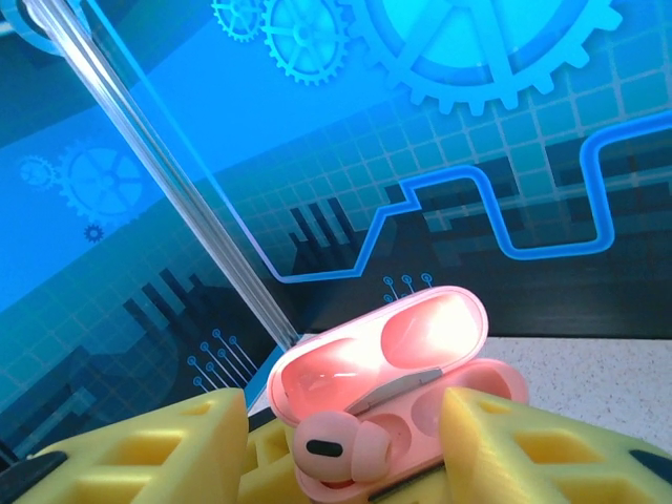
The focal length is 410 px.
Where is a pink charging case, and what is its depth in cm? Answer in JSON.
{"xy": [383, 368], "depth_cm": 10.3}
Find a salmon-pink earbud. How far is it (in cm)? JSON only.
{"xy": [339, 448], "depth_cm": 9.0}
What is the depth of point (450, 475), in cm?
8.9
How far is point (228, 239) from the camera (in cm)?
85.2
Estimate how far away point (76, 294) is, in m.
0.66
